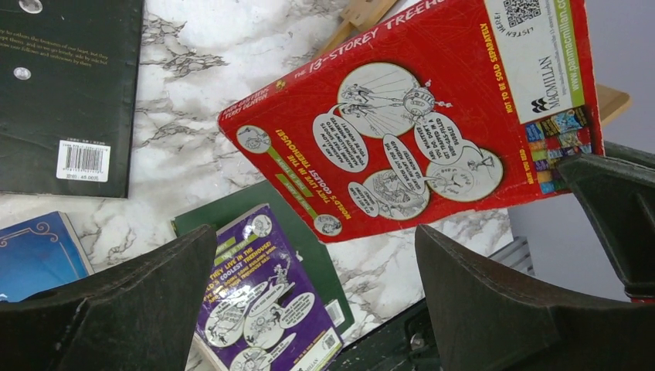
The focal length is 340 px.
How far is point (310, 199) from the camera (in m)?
0.249
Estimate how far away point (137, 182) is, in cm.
31.7
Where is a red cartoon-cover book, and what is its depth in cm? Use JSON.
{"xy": [419, 129], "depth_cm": 18.9}
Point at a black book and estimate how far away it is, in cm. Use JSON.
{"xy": [69, 39], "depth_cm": 28.1}
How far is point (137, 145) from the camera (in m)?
0.320
